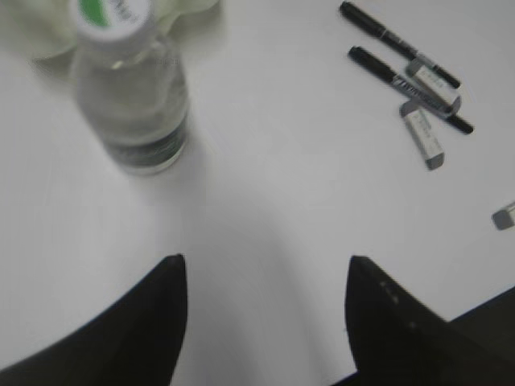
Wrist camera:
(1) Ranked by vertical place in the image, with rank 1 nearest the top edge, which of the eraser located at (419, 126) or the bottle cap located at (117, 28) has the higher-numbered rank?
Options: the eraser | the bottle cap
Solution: the eraser
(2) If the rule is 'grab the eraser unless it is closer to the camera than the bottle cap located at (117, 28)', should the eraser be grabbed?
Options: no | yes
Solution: yes
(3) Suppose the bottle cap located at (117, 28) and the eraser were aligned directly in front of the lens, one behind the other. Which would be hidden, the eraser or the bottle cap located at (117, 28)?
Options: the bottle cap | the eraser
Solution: the eraser
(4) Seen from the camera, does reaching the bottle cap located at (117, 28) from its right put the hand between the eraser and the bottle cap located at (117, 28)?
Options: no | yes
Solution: yes
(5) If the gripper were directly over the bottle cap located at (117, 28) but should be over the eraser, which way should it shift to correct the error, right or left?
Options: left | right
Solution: right
